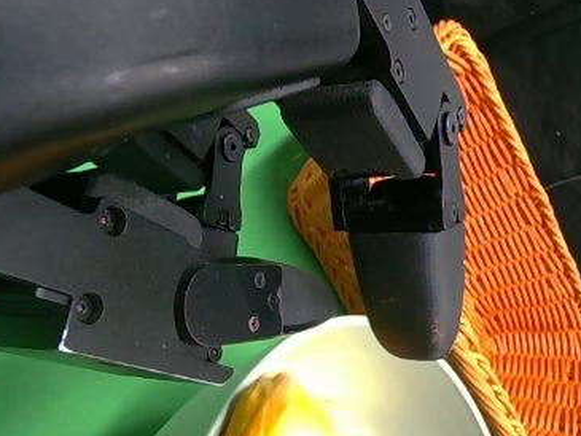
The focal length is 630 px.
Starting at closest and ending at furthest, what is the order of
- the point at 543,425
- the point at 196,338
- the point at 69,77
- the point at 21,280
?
the point at 69,77 → the point at 21,280 → the point at 196,338 → the point at 543,425

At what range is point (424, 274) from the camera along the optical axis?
5.03 inches

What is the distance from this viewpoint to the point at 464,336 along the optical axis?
0.30 m

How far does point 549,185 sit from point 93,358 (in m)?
0.89

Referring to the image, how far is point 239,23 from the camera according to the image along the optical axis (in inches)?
2.79

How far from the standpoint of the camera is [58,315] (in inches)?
3.53

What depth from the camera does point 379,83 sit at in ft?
0.34

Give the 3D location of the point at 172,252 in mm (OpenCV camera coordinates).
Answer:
(-19, 6, 108)

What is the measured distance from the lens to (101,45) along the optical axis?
0.194 feet

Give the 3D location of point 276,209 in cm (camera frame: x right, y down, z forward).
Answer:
(-0.7, -0.5, 35.5)

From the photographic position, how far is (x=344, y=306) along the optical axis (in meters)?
0.38

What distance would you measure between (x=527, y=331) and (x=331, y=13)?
44.8cm

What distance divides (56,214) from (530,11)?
80.6 cm

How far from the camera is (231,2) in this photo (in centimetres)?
7.0

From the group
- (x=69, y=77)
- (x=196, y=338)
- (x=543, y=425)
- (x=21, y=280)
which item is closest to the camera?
(x=69, y=77)

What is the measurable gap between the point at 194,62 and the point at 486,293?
1.458 feet

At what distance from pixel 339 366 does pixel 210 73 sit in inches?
8.41

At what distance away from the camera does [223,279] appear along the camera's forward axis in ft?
0.38

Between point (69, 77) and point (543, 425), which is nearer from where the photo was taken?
point (69, 77)

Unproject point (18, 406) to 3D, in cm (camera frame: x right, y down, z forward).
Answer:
(-9.6, 6.7, 23.3)

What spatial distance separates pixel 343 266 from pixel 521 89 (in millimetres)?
591

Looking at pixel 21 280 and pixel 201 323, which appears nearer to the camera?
pixel 21 280
